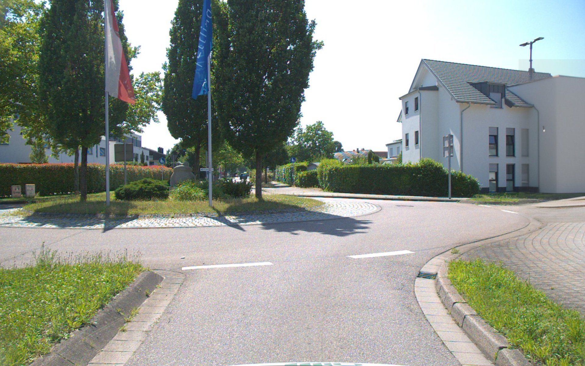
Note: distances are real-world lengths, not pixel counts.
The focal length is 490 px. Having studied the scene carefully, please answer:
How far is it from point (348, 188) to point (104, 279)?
105ft

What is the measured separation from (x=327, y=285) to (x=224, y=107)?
41.6ft

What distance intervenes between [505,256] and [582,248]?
200cm

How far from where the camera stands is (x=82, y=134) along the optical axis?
18.7 metres

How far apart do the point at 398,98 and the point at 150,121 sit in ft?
76.2

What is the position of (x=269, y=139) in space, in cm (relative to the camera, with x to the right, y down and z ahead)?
(-103, -142, 1828)

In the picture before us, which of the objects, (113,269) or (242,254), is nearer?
(113,269)

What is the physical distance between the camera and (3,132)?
30.6 m

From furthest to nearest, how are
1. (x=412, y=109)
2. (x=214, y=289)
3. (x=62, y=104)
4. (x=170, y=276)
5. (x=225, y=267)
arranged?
(x=412, y=109) > (x=62, y=104) > (x=225, y=267) > (x=170, y=276) > (x=214, y=289)

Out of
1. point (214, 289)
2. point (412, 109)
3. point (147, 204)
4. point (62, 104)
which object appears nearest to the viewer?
point (214, 289)

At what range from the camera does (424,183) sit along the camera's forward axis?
112 ft

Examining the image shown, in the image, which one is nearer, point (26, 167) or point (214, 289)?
point (214, 289)

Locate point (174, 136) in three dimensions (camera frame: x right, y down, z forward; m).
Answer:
(-6.24, -2.09, 25.00)

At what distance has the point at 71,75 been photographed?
60.9 feet

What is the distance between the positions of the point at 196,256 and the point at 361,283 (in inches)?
134

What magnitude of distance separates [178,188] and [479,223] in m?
11.8

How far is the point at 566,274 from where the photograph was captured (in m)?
7.14

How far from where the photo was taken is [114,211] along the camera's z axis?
15817mm

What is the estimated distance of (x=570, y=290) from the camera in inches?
241

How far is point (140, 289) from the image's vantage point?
6.34 meters

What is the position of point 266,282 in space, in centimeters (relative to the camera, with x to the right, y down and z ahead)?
(-45, 141, 715)

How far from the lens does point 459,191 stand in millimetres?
33952

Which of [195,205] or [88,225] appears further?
[195,205]
